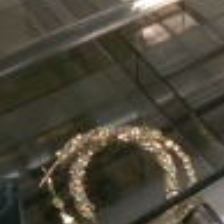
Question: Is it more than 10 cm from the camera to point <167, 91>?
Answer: yes

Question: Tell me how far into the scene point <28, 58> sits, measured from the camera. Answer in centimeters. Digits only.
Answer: 17.1

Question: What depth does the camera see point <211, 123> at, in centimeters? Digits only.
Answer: 25.3

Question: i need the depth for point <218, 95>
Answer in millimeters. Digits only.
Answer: 242

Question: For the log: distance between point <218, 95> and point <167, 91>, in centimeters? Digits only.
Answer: 3.5

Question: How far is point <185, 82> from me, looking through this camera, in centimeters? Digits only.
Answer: 22.3

